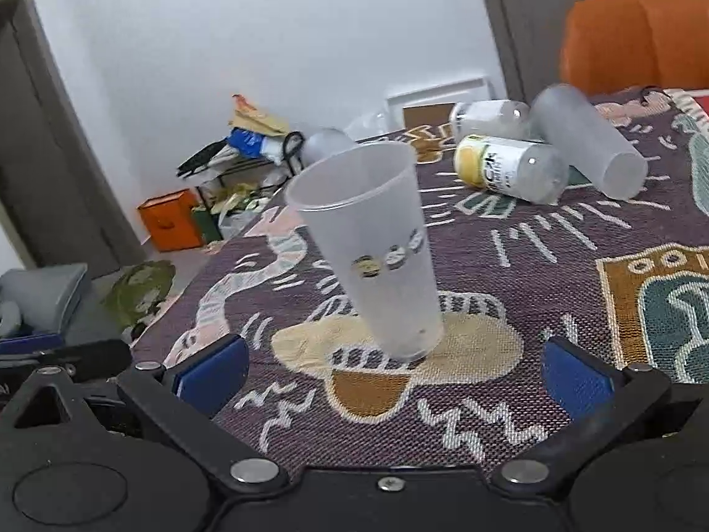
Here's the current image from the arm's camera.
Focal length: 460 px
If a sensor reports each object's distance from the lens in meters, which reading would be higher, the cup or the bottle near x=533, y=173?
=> the bottle
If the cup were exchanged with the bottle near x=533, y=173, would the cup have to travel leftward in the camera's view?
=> no
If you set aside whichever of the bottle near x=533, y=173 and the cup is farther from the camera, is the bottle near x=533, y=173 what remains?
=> no
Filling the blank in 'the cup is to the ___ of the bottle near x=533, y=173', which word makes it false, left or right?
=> right
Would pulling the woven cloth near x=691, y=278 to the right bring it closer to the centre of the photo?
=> no
